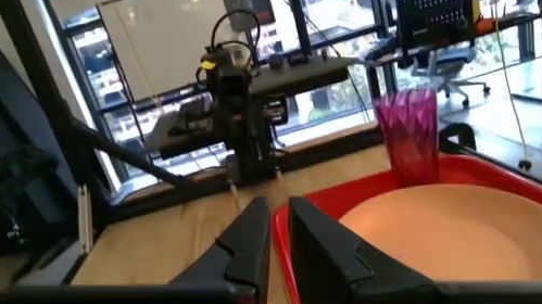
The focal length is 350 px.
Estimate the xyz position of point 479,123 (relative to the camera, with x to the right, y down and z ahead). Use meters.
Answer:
(1.701, -0.235, 2.988)

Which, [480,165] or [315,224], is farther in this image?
[480,165]

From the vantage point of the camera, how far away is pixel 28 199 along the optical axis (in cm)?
87.9

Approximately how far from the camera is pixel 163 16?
3235 mm

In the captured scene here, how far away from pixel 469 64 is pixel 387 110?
353.9cm

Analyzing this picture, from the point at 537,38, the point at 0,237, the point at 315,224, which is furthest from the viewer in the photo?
the point at 537,38

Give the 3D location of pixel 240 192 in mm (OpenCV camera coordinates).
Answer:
(-68, 90, 775)

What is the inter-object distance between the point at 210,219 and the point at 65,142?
0.35 m

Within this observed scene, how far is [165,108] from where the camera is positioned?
346.7cm

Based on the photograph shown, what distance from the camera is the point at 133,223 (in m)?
0.77

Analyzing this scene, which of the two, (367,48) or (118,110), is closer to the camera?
(367,48)

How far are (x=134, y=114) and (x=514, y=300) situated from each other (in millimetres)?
3788

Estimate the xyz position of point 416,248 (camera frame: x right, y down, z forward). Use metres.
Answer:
(0.182, 0.121, 0.454)

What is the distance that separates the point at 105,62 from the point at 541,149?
3.69m

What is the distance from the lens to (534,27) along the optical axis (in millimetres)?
3511

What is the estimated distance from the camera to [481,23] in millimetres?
2359

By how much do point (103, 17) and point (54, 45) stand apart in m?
0.63

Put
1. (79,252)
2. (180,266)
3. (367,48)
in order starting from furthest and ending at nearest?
(367,48) → (79,252) → (180,266)

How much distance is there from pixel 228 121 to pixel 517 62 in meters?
4.00

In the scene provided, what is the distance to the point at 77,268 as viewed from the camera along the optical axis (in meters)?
0.64

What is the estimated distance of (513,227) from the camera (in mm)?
434

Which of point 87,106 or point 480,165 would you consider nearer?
point 480,165

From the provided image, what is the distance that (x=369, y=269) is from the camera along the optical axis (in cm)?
6.4
